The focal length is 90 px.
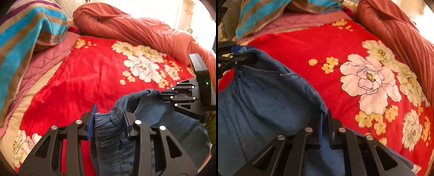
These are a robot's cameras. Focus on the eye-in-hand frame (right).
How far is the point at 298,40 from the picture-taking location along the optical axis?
215mm

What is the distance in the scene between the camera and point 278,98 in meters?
0.12

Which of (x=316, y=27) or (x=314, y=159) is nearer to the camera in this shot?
(x=314, y=159)

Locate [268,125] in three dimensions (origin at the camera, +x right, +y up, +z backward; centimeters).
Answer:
(-8.0, -5.2, -9.8)

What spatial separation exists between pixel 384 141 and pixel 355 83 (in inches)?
4.71

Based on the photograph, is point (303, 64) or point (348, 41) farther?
point (348, 41)

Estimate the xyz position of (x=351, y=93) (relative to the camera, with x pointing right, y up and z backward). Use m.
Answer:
(0.043, -0.008, -0.145)

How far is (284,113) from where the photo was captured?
0.362 feet

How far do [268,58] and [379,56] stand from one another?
0.28 meters

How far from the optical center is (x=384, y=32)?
29.3 centimetres

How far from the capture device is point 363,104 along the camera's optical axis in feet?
0.45

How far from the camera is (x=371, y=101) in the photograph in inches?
5.53

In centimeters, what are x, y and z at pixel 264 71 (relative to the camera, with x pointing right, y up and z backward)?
(-9.7, 2.7, -11.4)

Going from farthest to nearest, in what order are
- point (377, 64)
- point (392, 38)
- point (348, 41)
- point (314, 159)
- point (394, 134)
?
point (392, 38), point (348, 41), point (377, 64), point (394, 134), point (314, 159)

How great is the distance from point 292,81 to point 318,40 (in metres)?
0.17

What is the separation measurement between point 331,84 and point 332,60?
0.06m

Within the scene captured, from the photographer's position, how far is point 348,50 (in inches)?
8.36

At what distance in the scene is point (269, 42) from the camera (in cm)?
19.4

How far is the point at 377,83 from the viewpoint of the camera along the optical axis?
165 mm

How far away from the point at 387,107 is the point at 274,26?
19.22 inches

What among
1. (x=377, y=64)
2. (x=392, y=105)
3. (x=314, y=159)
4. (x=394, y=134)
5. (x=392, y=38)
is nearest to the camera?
(x=314, y=159)

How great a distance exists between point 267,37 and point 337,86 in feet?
0.87
